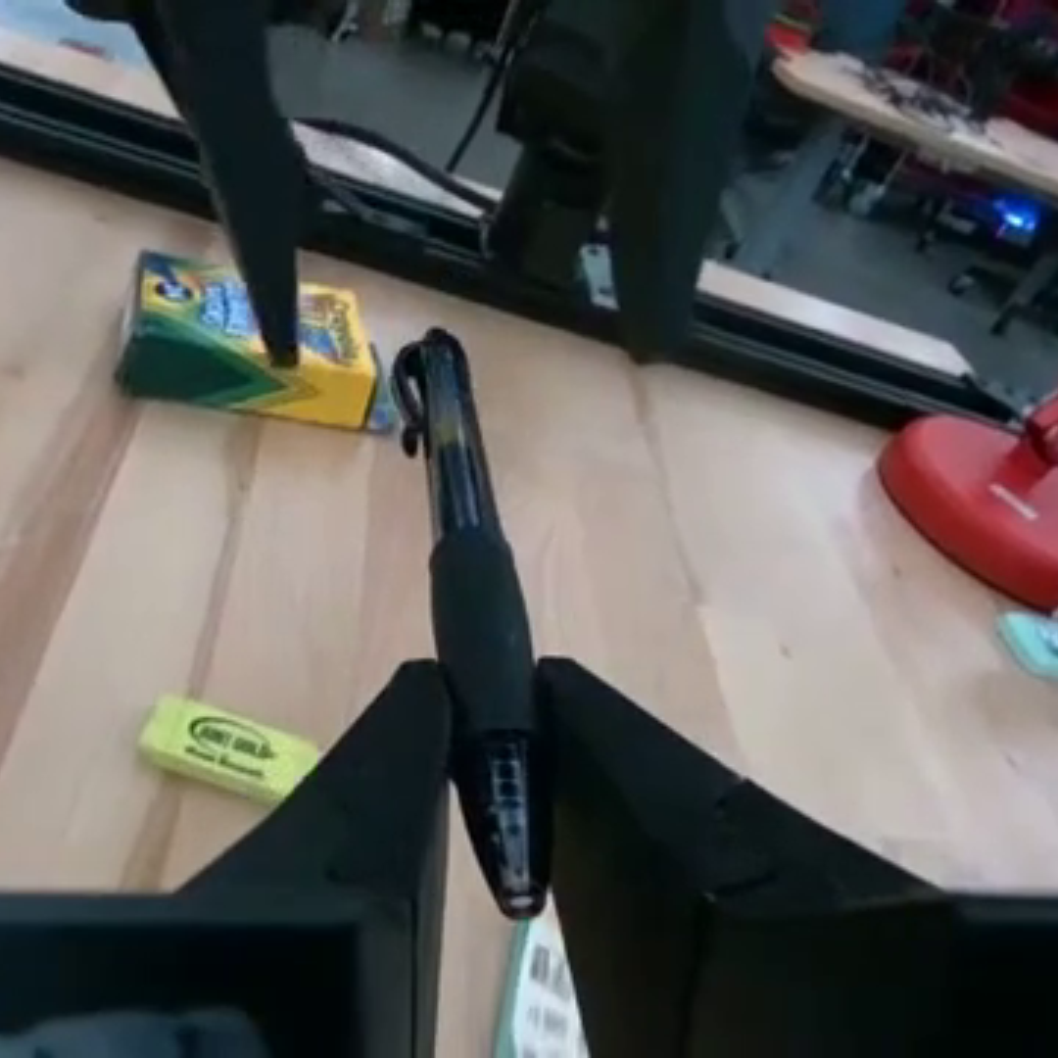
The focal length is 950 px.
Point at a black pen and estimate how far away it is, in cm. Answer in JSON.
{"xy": [483, 630], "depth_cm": 10.3}
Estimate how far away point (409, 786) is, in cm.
7.3
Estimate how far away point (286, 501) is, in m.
0.360
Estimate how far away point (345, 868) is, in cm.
6.1
